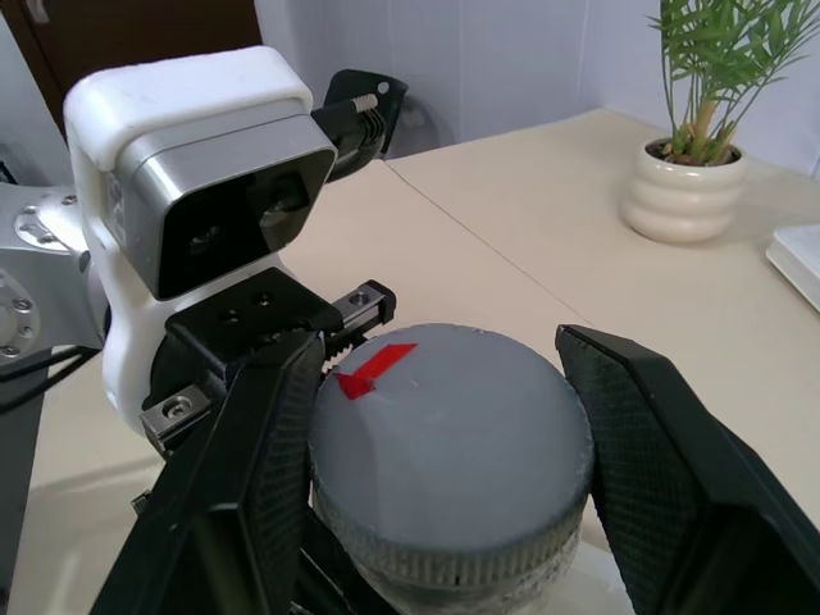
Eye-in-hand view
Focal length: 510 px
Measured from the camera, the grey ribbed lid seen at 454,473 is 8 cm away.
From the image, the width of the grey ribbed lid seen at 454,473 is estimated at 4 cm.
